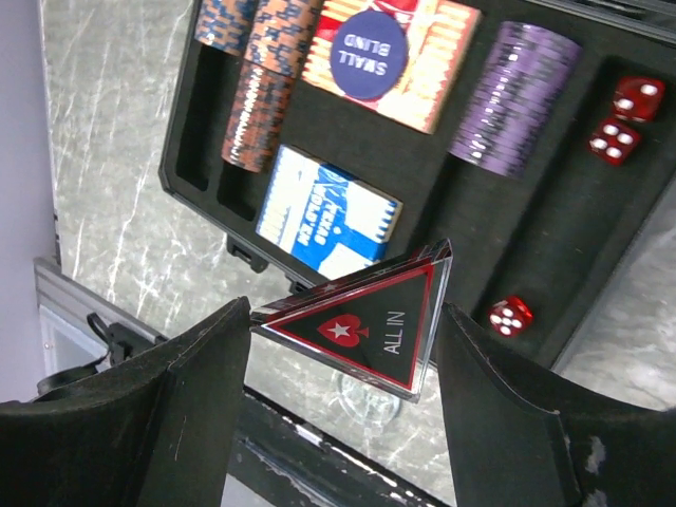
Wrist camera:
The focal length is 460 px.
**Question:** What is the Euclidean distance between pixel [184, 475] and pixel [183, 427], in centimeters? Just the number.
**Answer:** 1.0

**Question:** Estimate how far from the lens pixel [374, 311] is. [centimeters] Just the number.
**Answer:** 14.2

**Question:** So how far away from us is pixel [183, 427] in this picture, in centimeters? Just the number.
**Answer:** 9.2

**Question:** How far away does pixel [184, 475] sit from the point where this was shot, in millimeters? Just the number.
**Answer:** 93

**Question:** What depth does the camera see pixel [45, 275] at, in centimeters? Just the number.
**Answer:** 68.9

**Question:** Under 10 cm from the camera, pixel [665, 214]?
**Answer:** no

